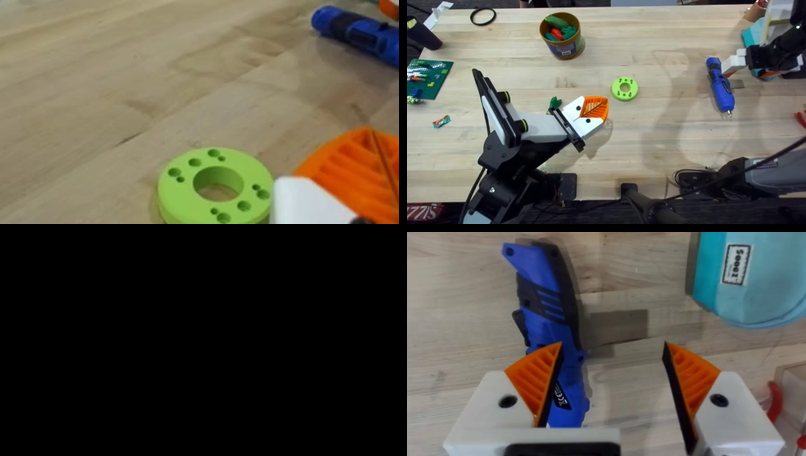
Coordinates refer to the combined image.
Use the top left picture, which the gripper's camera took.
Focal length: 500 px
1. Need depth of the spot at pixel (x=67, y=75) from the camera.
Around 497 mm.
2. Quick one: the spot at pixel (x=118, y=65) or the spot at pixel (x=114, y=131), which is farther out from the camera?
The spot at pixel (x=118, y=65).
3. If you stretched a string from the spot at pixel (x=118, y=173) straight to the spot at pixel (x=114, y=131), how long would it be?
Around 50 mm.
